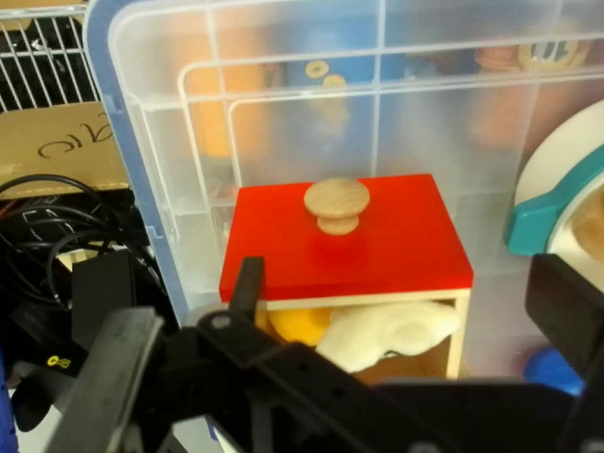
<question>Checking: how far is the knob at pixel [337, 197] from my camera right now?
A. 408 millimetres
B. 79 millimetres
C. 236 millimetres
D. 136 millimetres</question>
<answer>C</answer>
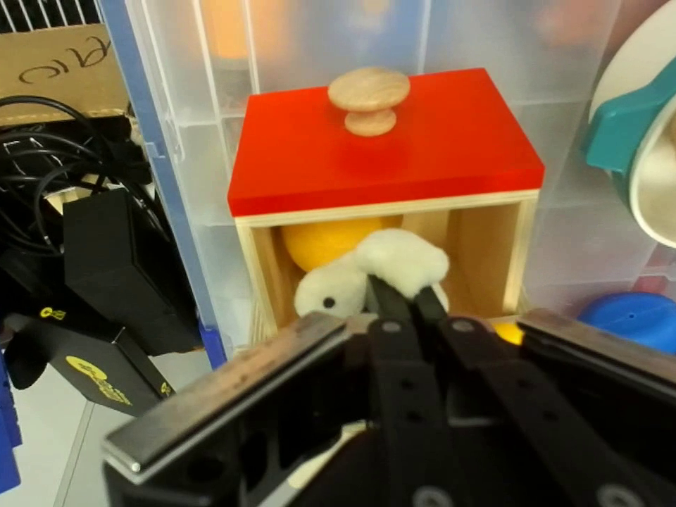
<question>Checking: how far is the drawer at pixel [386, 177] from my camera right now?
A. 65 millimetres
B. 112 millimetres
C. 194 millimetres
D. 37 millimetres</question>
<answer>C</answer>
